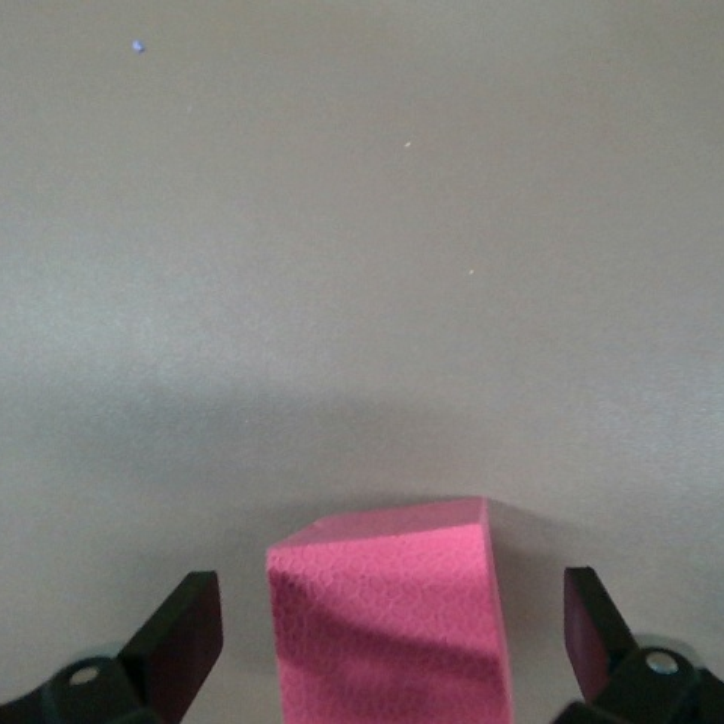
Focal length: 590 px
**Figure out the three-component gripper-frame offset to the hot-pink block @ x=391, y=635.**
Estimate: 0.0 in to the left, 0.5 in down and 0.4 in back.

